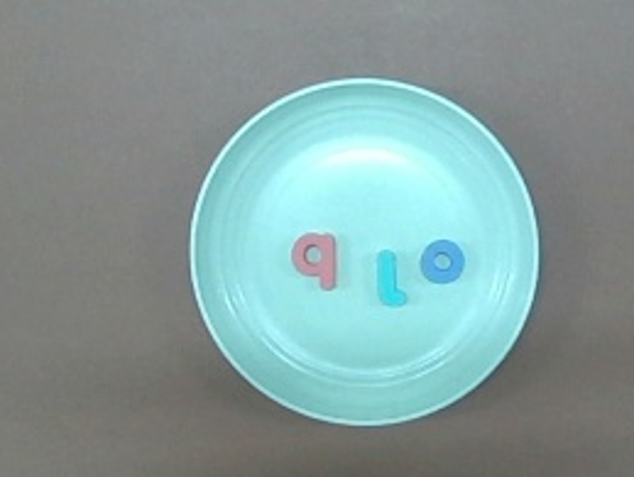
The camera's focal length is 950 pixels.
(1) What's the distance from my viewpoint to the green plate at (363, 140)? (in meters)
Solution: 0.546 m
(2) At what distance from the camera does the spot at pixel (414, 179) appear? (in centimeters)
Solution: 54.7 cm
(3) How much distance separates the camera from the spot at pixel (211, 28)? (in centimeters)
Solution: 55.5 cm
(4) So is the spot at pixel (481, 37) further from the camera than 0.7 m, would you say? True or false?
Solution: false
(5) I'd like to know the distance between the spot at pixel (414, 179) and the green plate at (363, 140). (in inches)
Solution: 1.5 in
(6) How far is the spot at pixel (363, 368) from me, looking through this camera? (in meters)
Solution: 0.555 m
